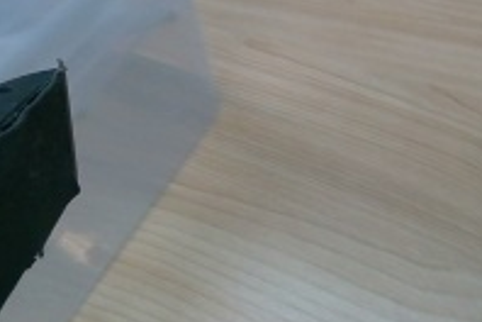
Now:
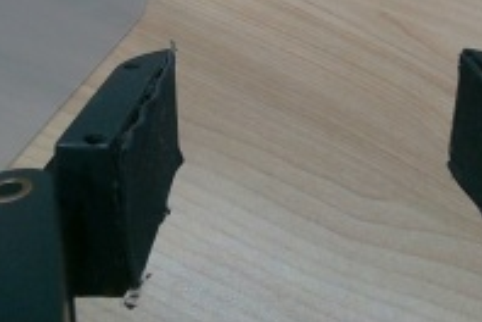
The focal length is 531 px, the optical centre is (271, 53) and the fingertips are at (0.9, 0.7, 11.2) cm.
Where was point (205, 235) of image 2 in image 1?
[282, 312]
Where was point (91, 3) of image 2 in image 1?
[167, 113]
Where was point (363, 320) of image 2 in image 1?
out of view
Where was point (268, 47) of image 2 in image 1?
[329, 132]
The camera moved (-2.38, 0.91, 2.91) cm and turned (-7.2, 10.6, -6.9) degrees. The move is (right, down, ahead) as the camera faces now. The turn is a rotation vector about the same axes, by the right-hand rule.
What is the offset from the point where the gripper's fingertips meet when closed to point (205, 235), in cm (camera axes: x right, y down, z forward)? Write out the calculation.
In image 1: (282, 312)
Lens distortion: small
Corrected for the turn = (282, 312) rotated by (7.2, -10.6, 6.9) degrees = (159, 231)
Shift in x = 159 - 205 = -46 px
Pixels from centre = 159 - 271 = -112 px
Depth = (focal length * move right - pixels from centre * move ahead) / shift = (531 * (-2.38) - (-112) * 2.91) / (-46) = (-1263.78 - (-325.92)) / (-46) = -937.86 / (-46) = 20.4 cm
Right of the camera = (x - centre x) * depth / focal length = (205 - 271) * 20.4 / 531 = -2.5 cm
Down from the camera = (y - centre y) * depth / focal length = (235 - 53) * 20.4 / 531 = 7.0 cm
From the fingertips = (right, down, depth) - fingertips = (-2.5, 7.0, 20.4) - (0.9, 0.7, 11.2) = (-3.4, 6.3, 9.2) cm
Between the fingers? no
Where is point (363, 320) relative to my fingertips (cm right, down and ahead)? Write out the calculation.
In image 1: out of view, so can't triangulate
Estimated depth: about 18.6 cm
Right of the camera = (x - centre x) * depth / focal length = (363 - 271) * 18.6 / 531 = 3.2 cm
Down from the camera = (y - centre y) * depth / focal length = (320 - 53) * 18.6 / 531 = 9.4 cm
From the fingertips = (right, down, depth) - fingertips = (3.2, 9.4, 18.6) - (0.9, 0.7, 11.2) = (2.3, 8.7, 7.4) cm
Between the fingers? no
